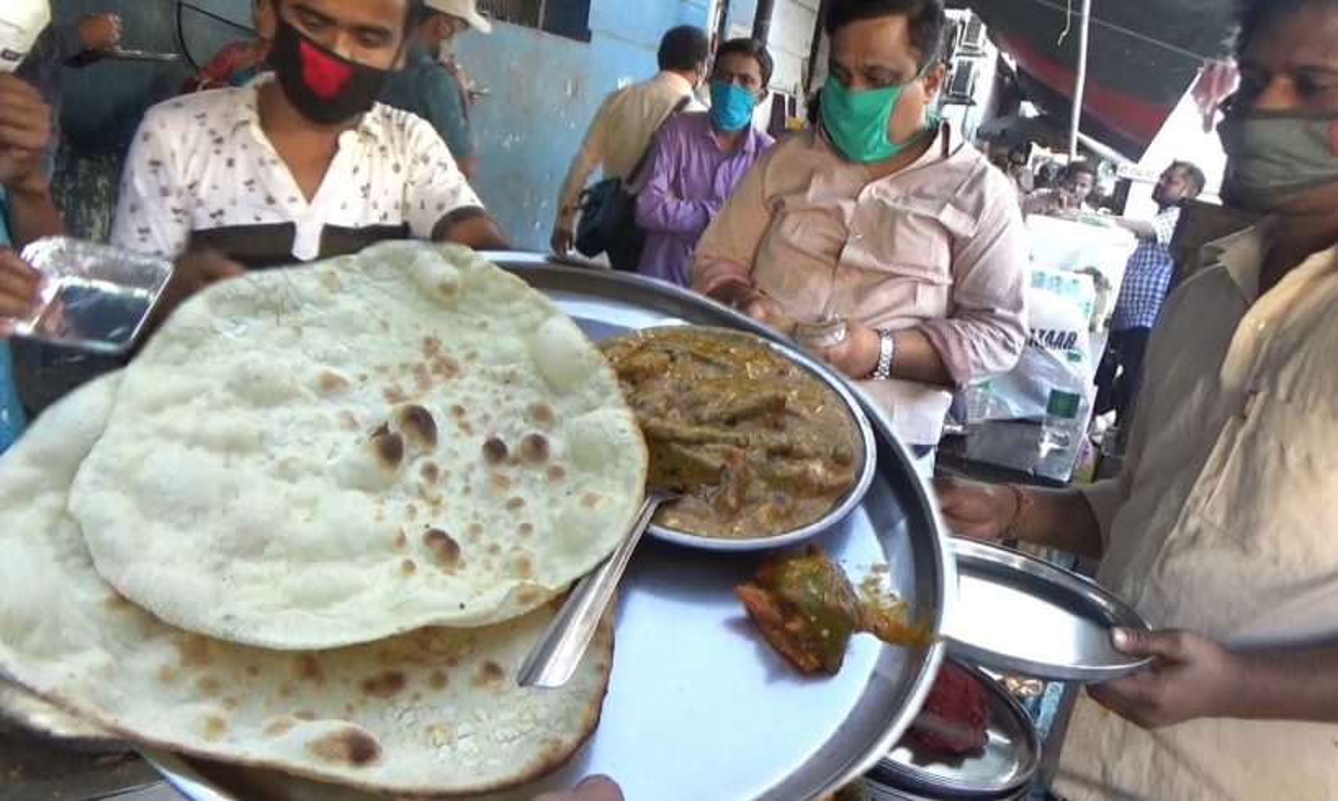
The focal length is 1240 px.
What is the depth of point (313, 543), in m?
1.092
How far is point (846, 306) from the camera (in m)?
1.854
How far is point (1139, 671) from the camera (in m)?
1.258
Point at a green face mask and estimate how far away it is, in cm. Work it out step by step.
Pixel: (862, 120)
Endpoints: (823, 92), (903, 149)
Span in pixels = sqrt((903 - 823)**2 + (149 - 92)**2) = 98 px
Real span ~ 14.4 cm
Depth = focal length * real span / span in pixels = 1240 * 14.4 / 98 = 182.2 cm
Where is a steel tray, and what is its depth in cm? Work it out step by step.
Pixel: (1036, 618)
Endpoints: (957, 587), (1150, 664)
Span in pixels = sqrt((1150 - 957)**2 + (664 - 587)**2) = 208 px
Real span ~ 22.5 cm
Depth = focal length * real span / span in pixels = 1240 * 22.5 / 208 = 134.1 cm
